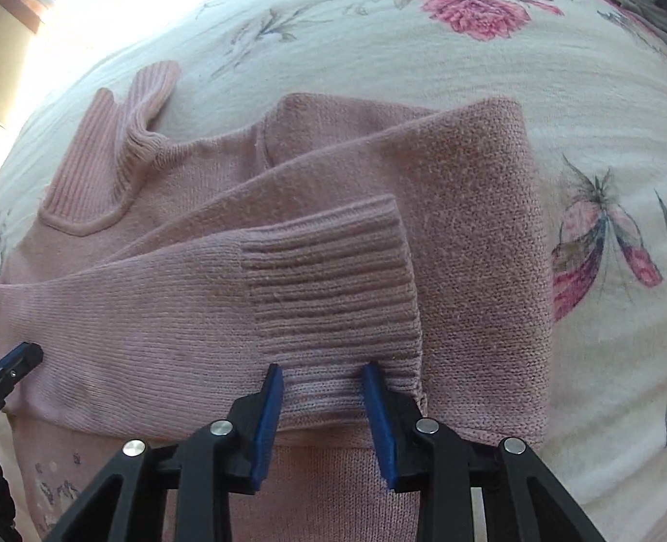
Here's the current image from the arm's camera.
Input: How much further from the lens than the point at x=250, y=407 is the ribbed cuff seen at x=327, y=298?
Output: About 1.2 in
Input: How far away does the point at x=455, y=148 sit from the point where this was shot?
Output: About 3.8 in
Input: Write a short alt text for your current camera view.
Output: A gripper with blue fingertips at the folded sleeve of a pink knitted top on floral fabric.
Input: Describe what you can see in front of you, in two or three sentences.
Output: A dusty pink knitted garment with a ribbed collar lies on pale fabric printed with pink flowers, with a sleeve folded across it. Two dark gripper fingers with blue tips reach in from the bottom of the view, and part of another dark device shows at the left edge.
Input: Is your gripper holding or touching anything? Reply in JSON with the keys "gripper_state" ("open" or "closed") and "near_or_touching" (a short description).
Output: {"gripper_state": "open", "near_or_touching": "the ribbed end of a pink knitted sleeve, at or just below the fingertips; contact is not clear"}
